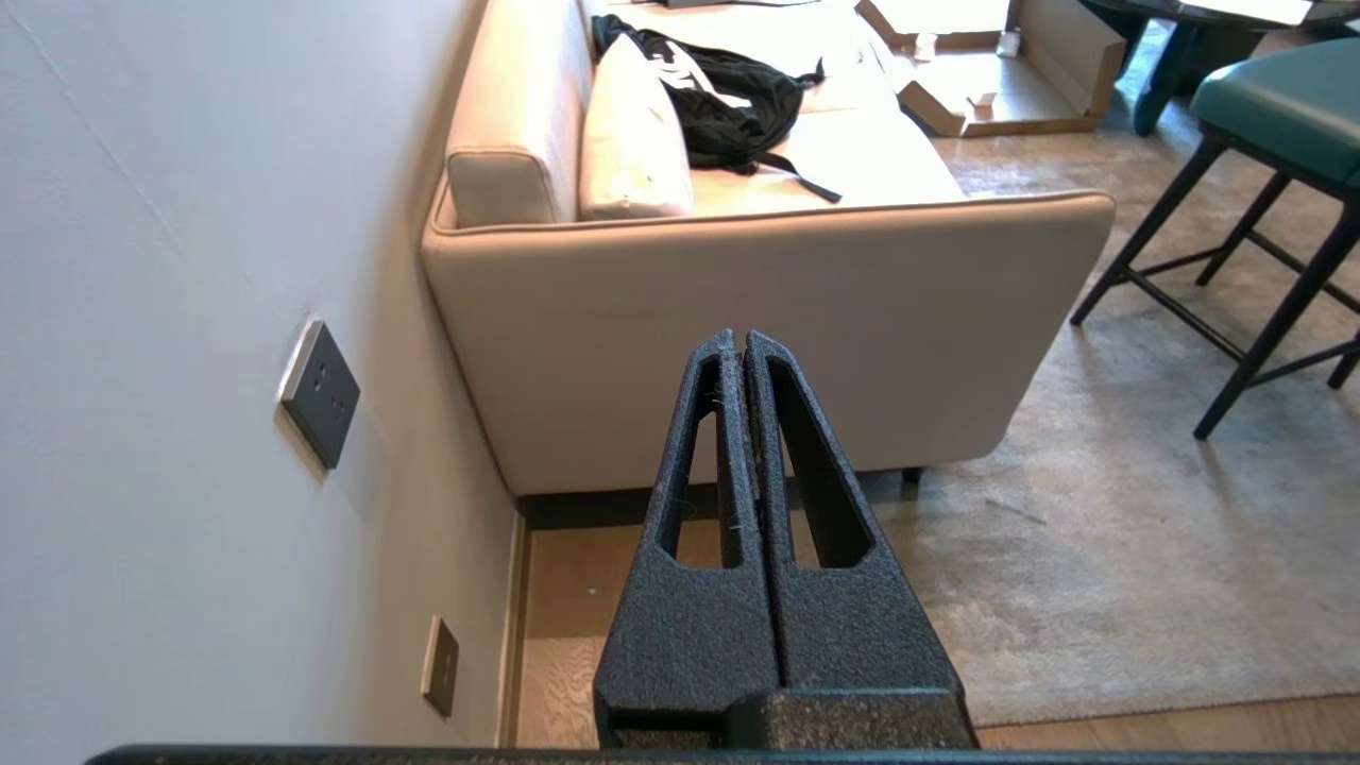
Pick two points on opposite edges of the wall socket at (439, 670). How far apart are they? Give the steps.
Actual span: about 9.0 cm
Edge pixels: (435, 709), (444, 623)
Apparent span = sqrt((444 - 435)^2 + (709 - 623)^2) = 86 px
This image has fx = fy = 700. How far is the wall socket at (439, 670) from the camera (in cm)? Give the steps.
Distance = focal length * actual span / apparent span = 700 * 9.0 / 86 = 73.3 cm
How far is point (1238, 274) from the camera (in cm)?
174.3
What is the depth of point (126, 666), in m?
0.320
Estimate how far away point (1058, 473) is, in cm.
136.0
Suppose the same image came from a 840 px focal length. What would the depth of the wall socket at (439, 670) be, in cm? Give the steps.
Distance = focal length * actual span / apparent span = 840 * 9.0 / 86 = 87.9 cm
